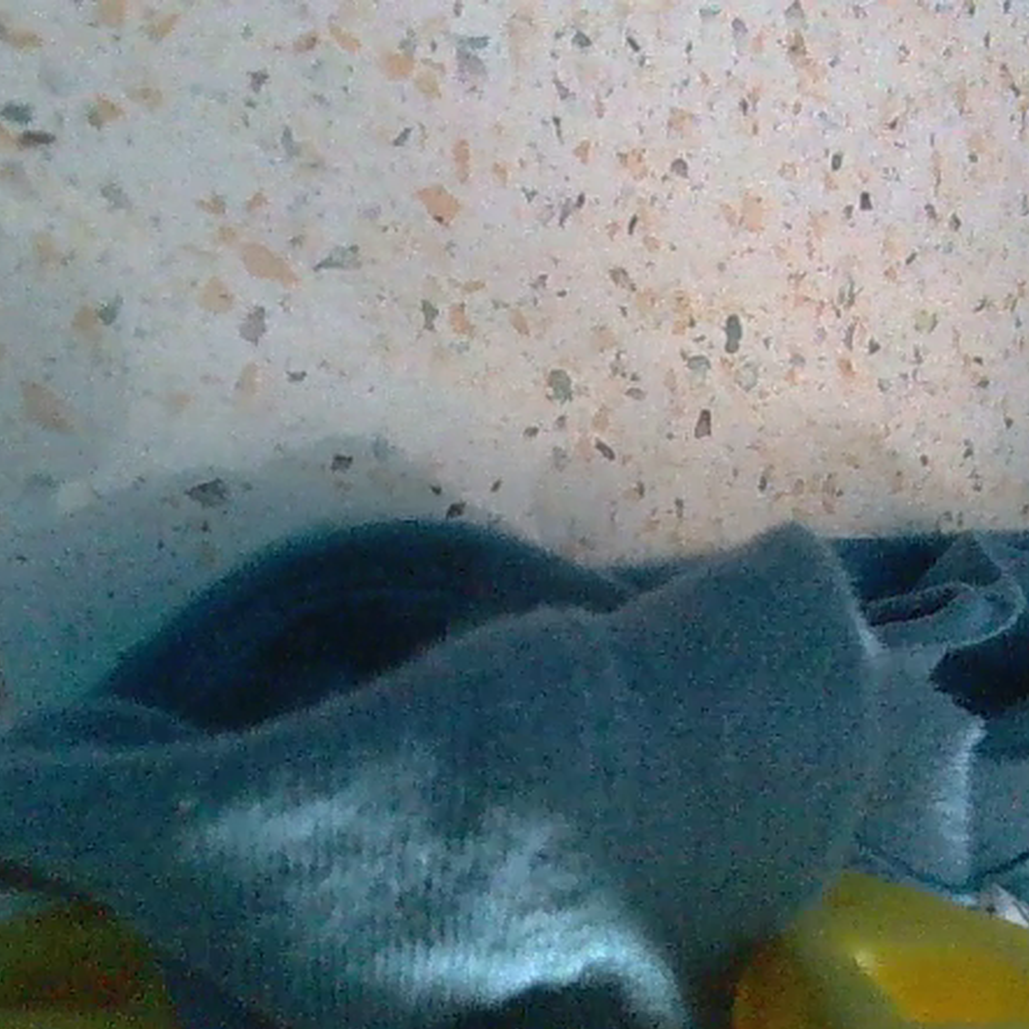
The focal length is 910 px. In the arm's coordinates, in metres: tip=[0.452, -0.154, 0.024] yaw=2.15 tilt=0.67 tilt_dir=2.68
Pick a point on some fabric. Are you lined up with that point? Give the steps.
Fabric: pixel (426, 776)
Spot straight below the gripper: (518, 888)
Offset right in the picture ≈ -0.021 m
Offset up in the picture ≈ 0.023 m
Picture right, in the arm's axes = (cos(yaw), sin(yaw)) = (cos(2.15), sin(2.15)) = (-0.547, 0.837)
Picture up, in the arm's axes = (-sin(yaw), cos(yaw)) = (-0.837, -0.547)
Move = offset right * picture right + offset up * picture up = -0.021 * (-0.547, 0.837) + 0.023 * (-0.837, -0.547) = (-0.008, -0.030) m
New position = tip + move = (0.452, -0.154) + (-0.008, -0.030) = (0.444, -0.184) m
Length of the move = sqrt((-0.008)^2 + (-0.030)^2) = 0.031 m
Lined up (within 0.02 m)? 0.031 >= 0.02, so no
